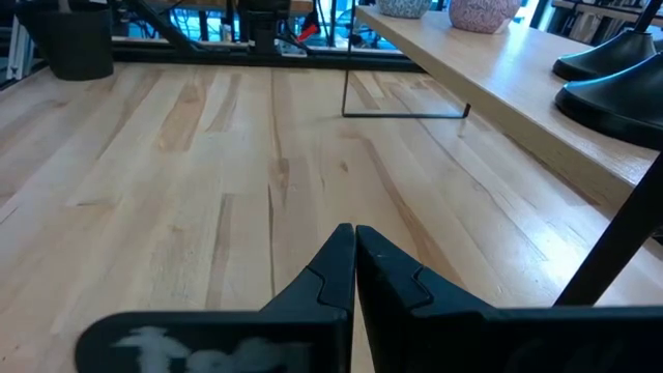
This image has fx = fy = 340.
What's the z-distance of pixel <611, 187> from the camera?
11.4 centimeters.
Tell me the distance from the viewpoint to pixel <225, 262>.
25.6 centimeters.
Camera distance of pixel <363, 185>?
35.5 centimeters.
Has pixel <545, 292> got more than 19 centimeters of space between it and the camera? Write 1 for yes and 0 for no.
1
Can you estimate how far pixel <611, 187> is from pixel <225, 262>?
23.3 centimeters.
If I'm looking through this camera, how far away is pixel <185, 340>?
3.4 centimeters.
